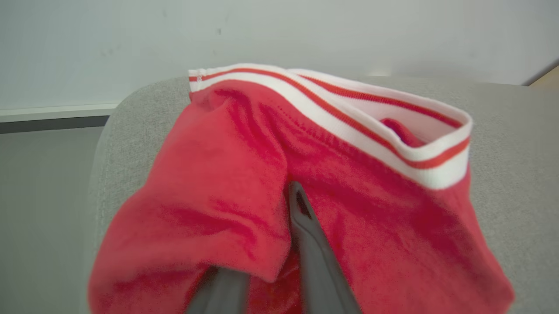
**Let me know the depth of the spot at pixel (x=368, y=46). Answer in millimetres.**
452 millimetres from the camera.

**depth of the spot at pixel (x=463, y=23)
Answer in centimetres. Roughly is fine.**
Its depth is about 42 centimetres.

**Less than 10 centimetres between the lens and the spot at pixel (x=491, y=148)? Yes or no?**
no

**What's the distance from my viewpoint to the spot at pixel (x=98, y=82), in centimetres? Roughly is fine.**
It's 42 centimetres away.

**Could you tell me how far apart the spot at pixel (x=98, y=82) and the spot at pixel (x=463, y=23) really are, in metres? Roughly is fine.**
About 0.75 metres.

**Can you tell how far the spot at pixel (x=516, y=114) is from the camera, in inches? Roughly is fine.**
Around 9 inches.

